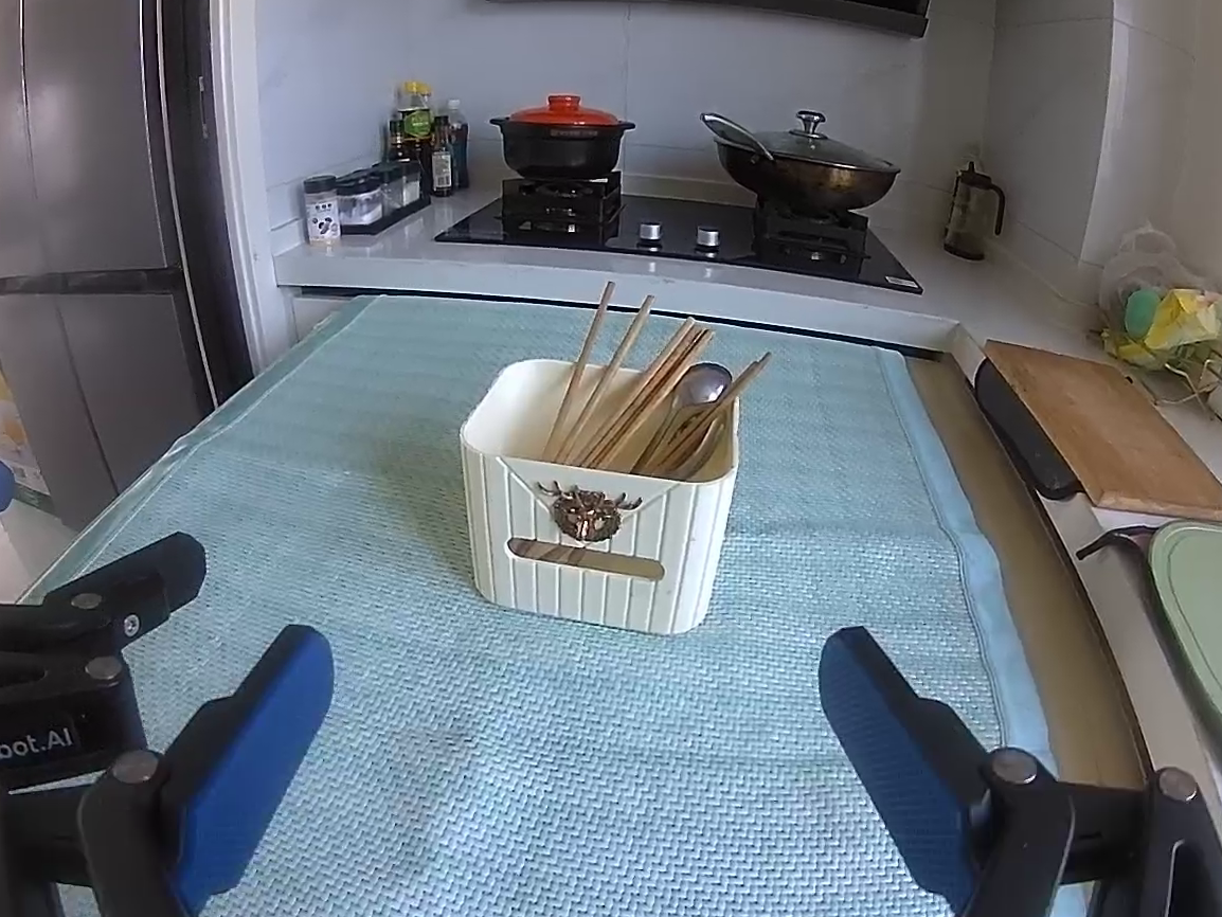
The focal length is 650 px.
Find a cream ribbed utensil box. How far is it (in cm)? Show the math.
Position in the image: (586, 544)
Edge pixels: (464, 470), (725, 522)
Size in the image = sqrt((725 - 464)^2 + (522 - 470)^2) = 266 px
Physical size: about 15.3 cm
Distance from the camera = focal length * physical size / size in the image = 650 * 15.3 / 266 = 37.4 cm
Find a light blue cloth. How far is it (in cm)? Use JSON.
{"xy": [551, 850], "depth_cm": 28.4}
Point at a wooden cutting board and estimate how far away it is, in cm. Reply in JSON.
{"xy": [1127, 459], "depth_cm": 44.2}
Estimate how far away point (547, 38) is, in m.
1.182
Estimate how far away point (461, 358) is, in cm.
74.6
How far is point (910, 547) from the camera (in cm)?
46.8
